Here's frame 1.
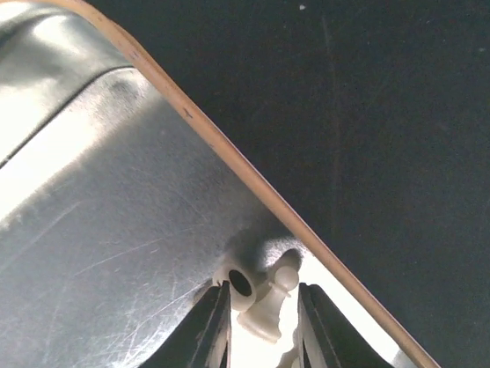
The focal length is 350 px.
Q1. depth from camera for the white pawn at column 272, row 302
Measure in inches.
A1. approx. 4.3 inches

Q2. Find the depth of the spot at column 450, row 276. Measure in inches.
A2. approx. 4.7 inches

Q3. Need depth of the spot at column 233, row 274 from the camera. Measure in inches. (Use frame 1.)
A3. approx. 4.6 inches

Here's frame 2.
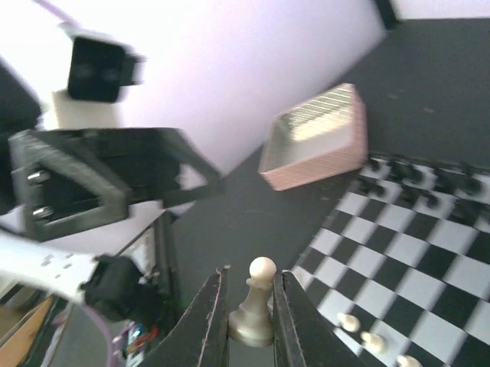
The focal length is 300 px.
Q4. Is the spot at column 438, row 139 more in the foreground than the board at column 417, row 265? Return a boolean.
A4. false

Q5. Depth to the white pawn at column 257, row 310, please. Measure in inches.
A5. approx. 3.5 inches

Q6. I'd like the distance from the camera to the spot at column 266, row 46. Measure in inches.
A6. approx. 26.6 inches

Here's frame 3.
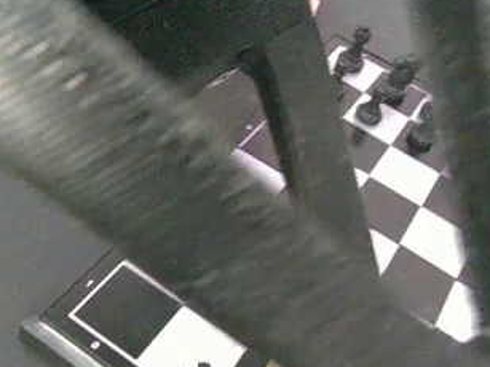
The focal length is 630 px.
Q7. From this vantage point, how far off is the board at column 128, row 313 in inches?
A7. approx. 9.8 inches

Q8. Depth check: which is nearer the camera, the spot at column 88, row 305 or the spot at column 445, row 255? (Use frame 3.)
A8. the spot at column 88, row 305

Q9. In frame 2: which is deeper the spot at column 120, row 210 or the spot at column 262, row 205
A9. the spot at column 262, row 205

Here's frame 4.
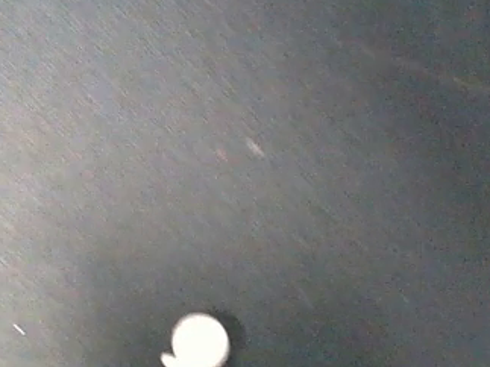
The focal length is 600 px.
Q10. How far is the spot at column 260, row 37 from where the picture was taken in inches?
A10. approx. 3.4 inches

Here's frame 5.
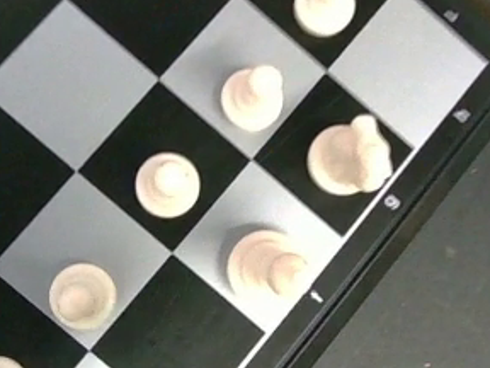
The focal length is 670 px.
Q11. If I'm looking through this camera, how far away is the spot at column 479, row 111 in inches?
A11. approx. 7.2 inches

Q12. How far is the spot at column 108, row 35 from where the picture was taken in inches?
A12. approx. 6.7 inches

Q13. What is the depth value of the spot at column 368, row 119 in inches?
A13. approx. 6.0 inches

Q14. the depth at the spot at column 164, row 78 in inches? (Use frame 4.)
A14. approx. 3.4 inches

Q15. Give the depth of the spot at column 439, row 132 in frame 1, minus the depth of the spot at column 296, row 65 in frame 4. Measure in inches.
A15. 1.2 inches

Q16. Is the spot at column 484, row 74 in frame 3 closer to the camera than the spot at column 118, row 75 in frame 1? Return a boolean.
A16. true

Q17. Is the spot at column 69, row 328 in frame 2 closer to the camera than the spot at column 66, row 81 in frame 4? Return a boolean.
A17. false

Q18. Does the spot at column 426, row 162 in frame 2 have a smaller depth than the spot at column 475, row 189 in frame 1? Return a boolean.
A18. false

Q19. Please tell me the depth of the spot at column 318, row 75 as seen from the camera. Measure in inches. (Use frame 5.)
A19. approx. 7.0 inches

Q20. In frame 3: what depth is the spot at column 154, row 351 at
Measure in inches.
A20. approx. 9.4 inches

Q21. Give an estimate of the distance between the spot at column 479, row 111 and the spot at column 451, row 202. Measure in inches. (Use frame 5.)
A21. approx. 1.1 inches

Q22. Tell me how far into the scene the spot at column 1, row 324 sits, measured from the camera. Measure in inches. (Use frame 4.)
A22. approx. 3.5 inches

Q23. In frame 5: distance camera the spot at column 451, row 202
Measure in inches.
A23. approx. 7.8 inches

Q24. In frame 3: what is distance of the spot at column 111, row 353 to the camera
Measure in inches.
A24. approx. 9.3 inches

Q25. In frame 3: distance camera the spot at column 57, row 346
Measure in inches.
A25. approx. 9.3 inches

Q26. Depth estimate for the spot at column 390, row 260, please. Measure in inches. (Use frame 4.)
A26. approx. 3.5 inches

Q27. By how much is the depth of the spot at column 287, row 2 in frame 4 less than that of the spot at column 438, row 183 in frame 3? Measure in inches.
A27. 10.0 inches

